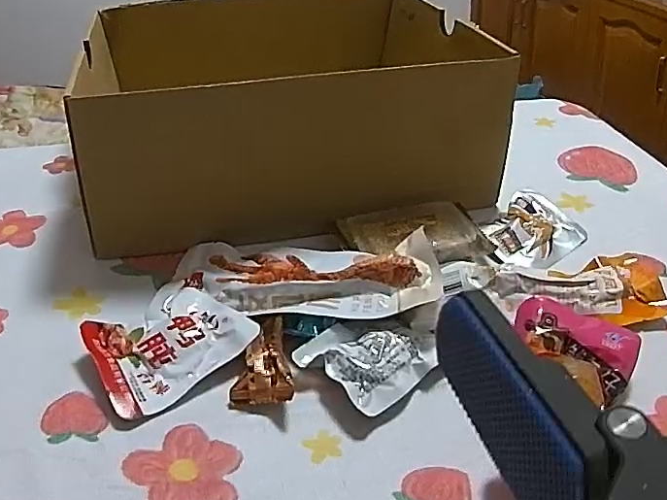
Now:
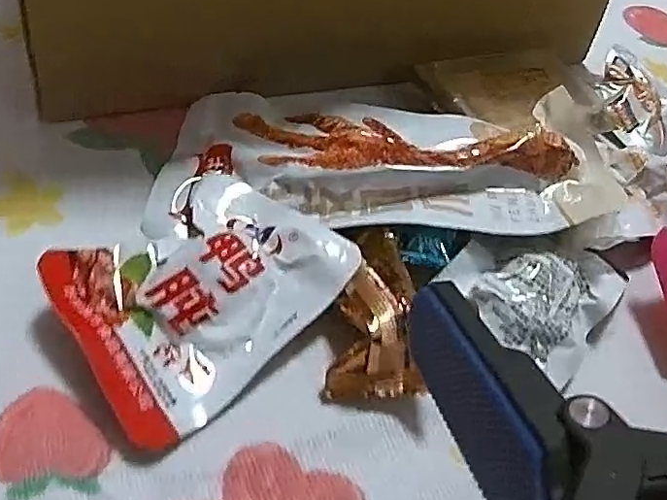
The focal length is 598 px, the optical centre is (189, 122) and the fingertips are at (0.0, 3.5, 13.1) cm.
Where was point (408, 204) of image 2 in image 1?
[300, 303]
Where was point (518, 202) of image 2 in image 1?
[372, 301]
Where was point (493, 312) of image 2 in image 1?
[336, 362]
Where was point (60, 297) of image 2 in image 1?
[90, 344]
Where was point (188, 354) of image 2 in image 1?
[158, 379]
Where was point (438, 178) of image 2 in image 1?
[320, 287]
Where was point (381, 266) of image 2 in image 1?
[269, 334]
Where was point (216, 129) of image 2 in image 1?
[199, 264]
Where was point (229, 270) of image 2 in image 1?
[184, 335]
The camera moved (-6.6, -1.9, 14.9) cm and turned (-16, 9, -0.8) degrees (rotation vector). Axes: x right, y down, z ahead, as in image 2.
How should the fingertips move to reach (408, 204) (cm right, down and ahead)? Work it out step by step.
Match in image 1: (300, 303)
Lens distortion: small
Without the rotation = (300, 303) rotated by (16, -9, 0.8) degrees = (200, 130)
Shift in x = 200 - 408 = -208 px
Pixels from centre = 200 - 189 = 11 px
Depth = (focal length * move right - pixels from centre * move ahead) / shift = (598 * (-6.6) - 11 * 14.9) / (-208) = (-3946.8 - 163.9) / (-208) = -4110.7 / (-208) = 19.8 cm
Right of the camera ≈ 7.6 cm
Down from the camera ≈ 2.9 cm
From the fingertips = (right, down, depth) - fingertips = (7.6, 2.9, 19.8) - (0.0, 3.5, 13.1) = (7.6, -0.6, 6.7) cm
Would the fingertips close on that exact spot? no
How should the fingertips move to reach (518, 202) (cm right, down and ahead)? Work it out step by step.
Match in image 1: (372, 301)
Lens distortion: too large to triangulate
Estimated depth ≈ 18.6 cm
Right of the camera ≈ 11.6 cm
Down from the camera ≈ 2.8 cm
From the fingertips = (right, down, depth) - fingertips = (11.6, 2.8, 18.6) - (0.0, 3.5, 13.1) = (11.6, -0.7, 5.5) cm
Would the fingertips close on that exact spot? no
